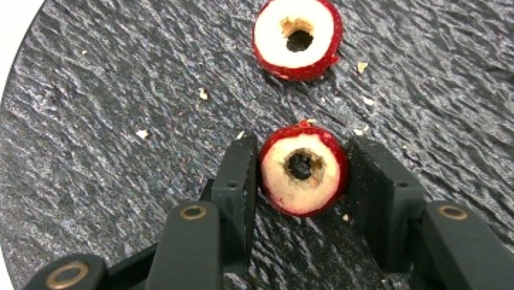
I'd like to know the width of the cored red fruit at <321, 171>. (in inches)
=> 1 in
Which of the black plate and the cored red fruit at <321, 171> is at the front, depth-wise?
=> The cored red fruit
